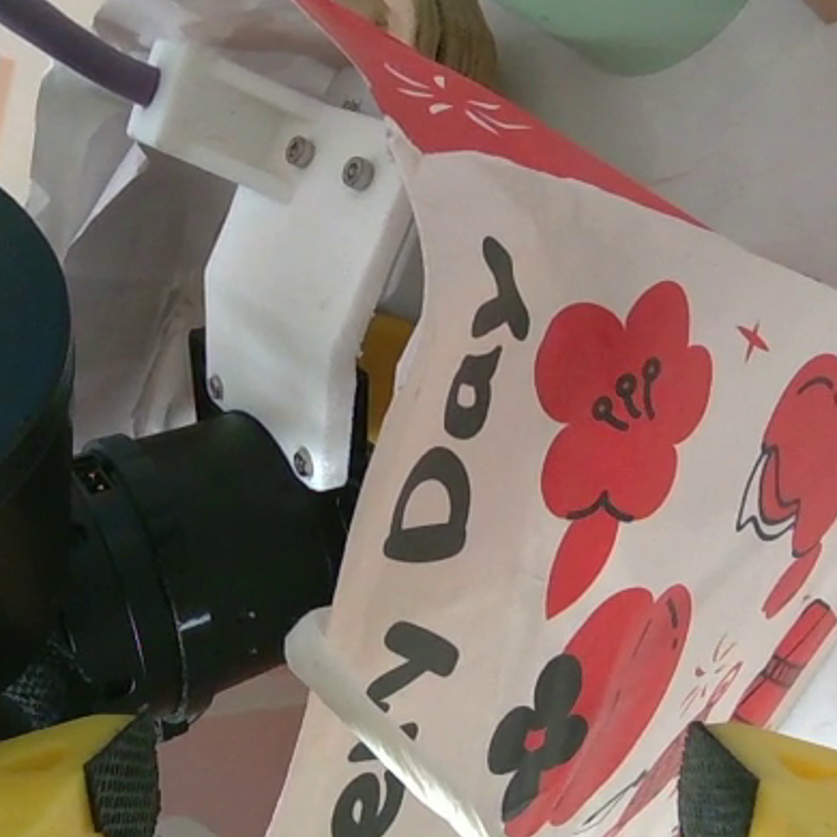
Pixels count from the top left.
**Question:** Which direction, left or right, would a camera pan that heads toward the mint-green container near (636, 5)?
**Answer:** Right

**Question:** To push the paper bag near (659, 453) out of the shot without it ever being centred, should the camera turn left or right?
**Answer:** Left

